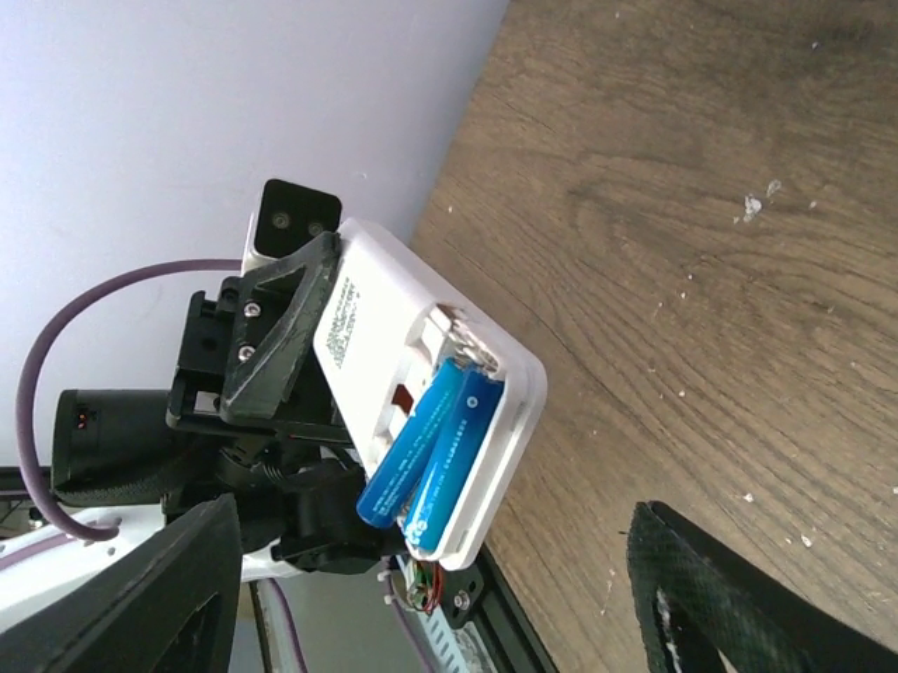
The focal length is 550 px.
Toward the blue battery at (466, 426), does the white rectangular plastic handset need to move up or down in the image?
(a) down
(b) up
a
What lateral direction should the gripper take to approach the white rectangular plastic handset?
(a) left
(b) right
a
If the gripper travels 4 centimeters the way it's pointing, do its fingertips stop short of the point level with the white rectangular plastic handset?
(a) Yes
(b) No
a
